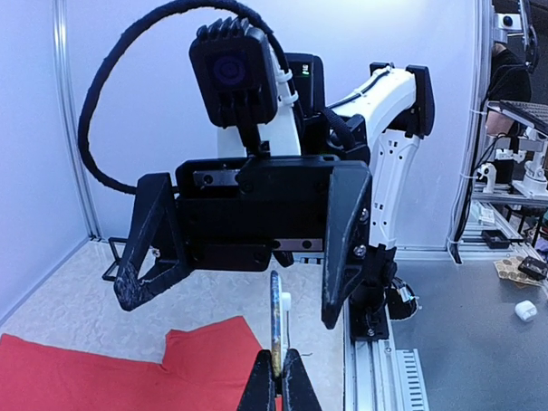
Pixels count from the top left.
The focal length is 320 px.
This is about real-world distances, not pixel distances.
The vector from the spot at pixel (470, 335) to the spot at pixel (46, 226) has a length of ninety-nine centimetres.
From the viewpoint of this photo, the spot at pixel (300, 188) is sixteen centimetres away.
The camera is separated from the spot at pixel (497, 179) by one hundred seven centimetres.
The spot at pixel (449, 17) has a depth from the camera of fifty-two centimetres.
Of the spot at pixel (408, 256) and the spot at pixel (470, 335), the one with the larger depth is the spot at pixel (408, 256).
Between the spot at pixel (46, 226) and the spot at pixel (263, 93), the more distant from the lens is the spot at pixel (46, 226).
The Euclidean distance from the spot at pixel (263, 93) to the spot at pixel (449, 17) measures sixty-four centimetres.
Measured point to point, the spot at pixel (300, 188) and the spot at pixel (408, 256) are sixty-six centimetres apart.
